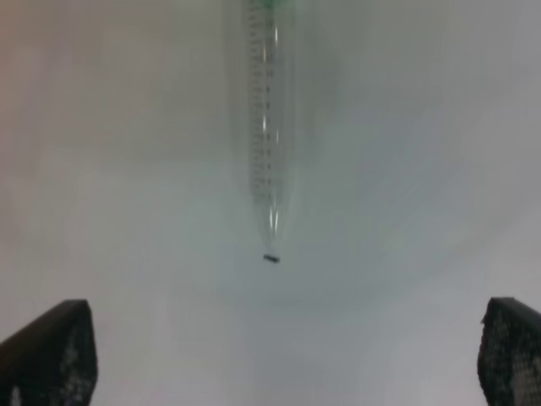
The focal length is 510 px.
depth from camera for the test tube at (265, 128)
230 mm

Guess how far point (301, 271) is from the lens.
240 mm

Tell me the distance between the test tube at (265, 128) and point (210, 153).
27 mm

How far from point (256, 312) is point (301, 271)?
29 mm

